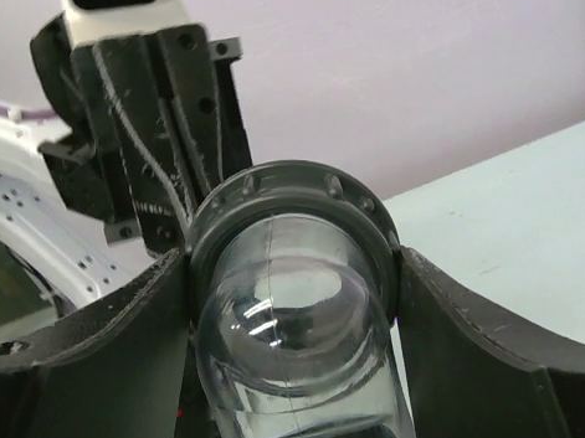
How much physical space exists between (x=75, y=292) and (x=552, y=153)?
0.687 metres

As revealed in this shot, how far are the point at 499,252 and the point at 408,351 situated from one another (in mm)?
526

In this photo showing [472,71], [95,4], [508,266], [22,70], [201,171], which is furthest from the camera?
[472,71]

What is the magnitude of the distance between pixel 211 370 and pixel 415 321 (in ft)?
0.172

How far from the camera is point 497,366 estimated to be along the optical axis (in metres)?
0.073

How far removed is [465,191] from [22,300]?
0.860m

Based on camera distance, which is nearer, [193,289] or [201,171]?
[193,289]

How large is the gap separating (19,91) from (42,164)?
410 mm

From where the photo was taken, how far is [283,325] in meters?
0.117

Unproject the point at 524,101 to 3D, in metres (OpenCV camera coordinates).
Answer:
(0.389, -0.198, 0.798)

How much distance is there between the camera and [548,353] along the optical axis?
7.2 cm

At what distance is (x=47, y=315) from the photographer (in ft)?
2.928

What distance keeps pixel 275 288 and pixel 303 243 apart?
0.014 meters

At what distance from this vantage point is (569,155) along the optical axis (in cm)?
71.0

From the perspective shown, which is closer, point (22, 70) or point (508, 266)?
point (508, 266)

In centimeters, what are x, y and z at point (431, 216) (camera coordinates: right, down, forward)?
(20.6, -0.4, 71.8)

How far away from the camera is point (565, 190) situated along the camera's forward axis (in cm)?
65.0

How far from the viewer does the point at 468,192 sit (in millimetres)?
730

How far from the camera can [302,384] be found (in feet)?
0.385

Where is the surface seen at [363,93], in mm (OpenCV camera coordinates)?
(112, -199, 764)

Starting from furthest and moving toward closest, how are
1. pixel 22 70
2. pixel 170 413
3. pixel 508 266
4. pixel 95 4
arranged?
1. pixel 22 70
2. pixel 508 266
3. pixel 95 4
4. pixel 170 413

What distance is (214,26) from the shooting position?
695mm

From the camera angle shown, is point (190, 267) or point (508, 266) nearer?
point (190, 267)
